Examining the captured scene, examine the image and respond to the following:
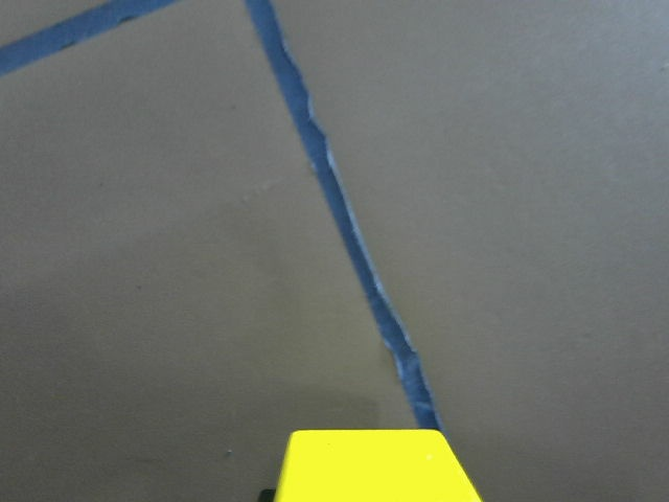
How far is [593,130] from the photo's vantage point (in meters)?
0.187

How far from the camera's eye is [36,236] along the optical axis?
182 mm

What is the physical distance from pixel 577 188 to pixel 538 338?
0.195ft

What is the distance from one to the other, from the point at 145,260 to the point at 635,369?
0.629 ft

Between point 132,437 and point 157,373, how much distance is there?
2.6cm

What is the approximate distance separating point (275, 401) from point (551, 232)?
12.3cm

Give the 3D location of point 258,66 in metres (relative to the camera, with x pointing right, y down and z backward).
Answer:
(-0.029, -0.071, -0.184)

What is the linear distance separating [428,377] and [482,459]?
0.125 ft

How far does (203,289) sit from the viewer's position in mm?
183

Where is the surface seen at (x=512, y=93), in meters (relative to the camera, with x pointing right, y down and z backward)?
(0.068, -0.061, -0.186)

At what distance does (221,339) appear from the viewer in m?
0.183

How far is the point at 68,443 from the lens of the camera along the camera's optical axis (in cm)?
18.2

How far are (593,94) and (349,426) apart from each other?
15.8cm

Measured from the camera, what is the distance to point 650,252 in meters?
0.188

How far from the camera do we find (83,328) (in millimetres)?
182

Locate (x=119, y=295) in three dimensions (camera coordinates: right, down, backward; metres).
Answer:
(-0.081, 0.016, -0.182)

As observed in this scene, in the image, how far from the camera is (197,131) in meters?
0.183

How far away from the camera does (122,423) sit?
182mm
